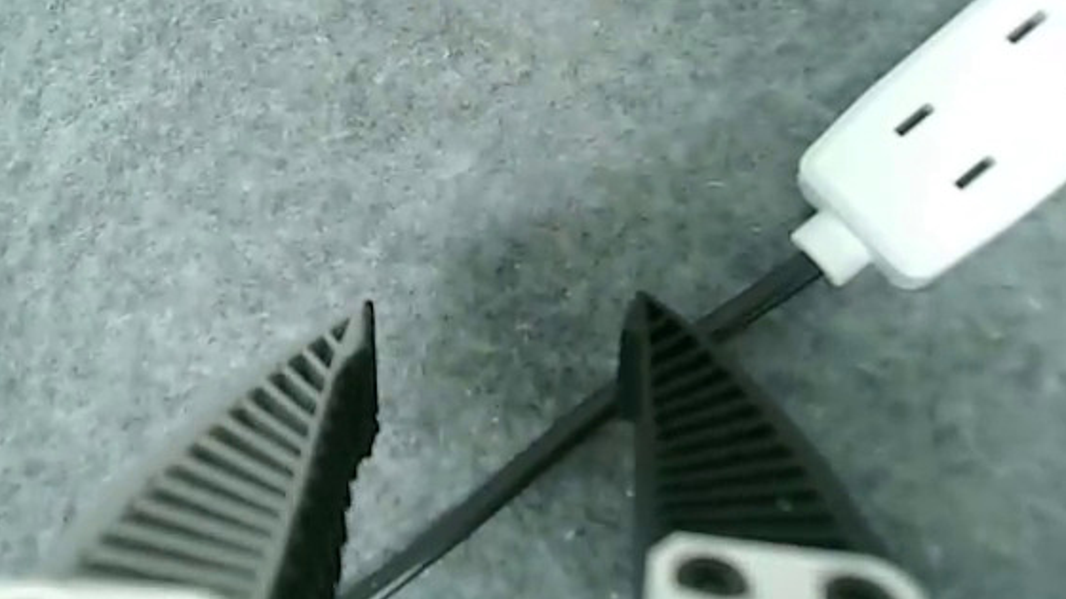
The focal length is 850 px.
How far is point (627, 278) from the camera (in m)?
0.163
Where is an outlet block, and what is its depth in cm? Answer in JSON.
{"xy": [952, 130], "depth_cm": 13.5}
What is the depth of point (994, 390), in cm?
13.9
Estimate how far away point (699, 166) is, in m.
0.166
